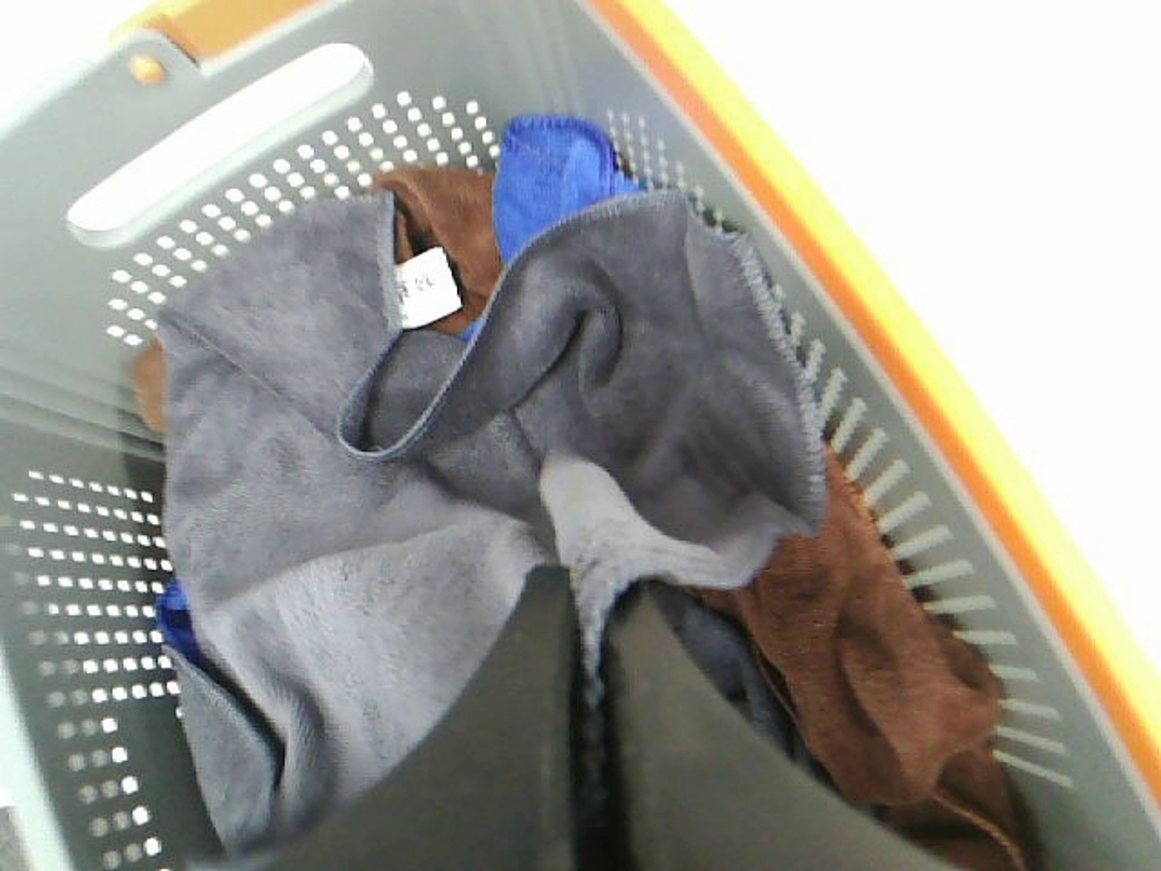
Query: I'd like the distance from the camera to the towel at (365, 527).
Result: 35 cm
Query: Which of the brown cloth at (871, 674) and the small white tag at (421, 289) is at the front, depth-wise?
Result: the brown cloth
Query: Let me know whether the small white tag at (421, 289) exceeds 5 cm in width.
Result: no
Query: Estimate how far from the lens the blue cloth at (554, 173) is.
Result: 33 cm
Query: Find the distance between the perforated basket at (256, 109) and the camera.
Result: 30 cm
